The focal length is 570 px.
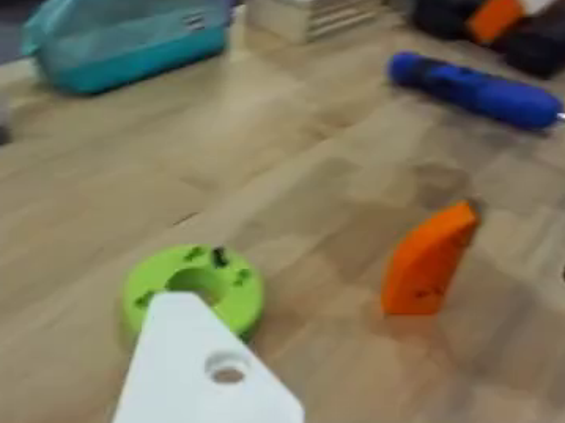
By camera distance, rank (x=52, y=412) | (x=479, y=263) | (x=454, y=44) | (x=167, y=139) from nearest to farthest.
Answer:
(x=52, y=412), (x=479, y=263), (x=167, y=139), (x=454, y=44)

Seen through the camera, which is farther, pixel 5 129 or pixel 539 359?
pixel 5 129

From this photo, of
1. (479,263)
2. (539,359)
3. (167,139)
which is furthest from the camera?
(167,139)

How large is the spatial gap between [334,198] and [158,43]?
28.7 centimetres

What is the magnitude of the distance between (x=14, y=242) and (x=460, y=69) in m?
0.509

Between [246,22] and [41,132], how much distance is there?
37.7cm

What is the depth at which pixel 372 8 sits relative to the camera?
880 mm

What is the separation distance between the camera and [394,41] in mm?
827

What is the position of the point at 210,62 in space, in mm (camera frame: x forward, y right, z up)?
(696, -86, 179)

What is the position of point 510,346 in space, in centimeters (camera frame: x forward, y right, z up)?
(38.7, 15.7, -9.3)

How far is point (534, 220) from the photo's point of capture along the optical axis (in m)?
0.512

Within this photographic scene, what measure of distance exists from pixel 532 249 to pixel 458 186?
9.6 cm

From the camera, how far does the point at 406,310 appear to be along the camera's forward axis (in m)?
0.397

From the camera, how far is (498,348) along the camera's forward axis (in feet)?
1.265

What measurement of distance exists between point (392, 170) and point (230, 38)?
33.0 centimetres

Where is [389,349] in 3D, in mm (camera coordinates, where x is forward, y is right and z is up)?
(374, 71, -92)

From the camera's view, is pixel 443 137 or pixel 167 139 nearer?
pixel 167 139

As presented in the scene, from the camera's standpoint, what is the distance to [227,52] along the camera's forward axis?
28.48 inches

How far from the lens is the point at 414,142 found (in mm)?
599

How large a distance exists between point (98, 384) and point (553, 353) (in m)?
0.299

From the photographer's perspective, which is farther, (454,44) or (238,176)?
(454,44)

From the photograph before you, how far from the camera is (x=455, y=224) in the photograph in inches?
13.85

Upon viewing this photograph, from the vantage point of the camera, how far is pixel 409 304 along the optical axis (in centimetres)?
39.3
